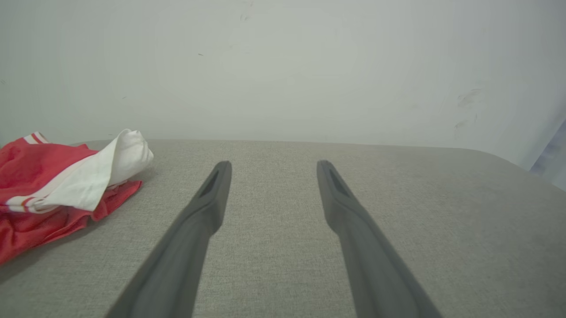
Q: Judge whether the spot at x=381, y=118 lies more than 31cm away from the camera.
A: Yep
Q: Give the range difference of the spot at x=464, y=24 relative to the spot at x=98, y=255.
A: 38.3cm
Q: I want to know how far the spot at x=95, y=98 is from the camera.
A: 54.6cm
Q: From the viewpoint of this shot, is the spot at x=213, y=153 under 82cm away?
A: Yep
Q: Depth order question: does the spot at x=412, y=100 come after the spot at x=146, y=97 going away from the camera?
A: Yep
Q: From the spot at x=98, y=255, how far is the spot at x=412, y=100?
A: 79.3cm
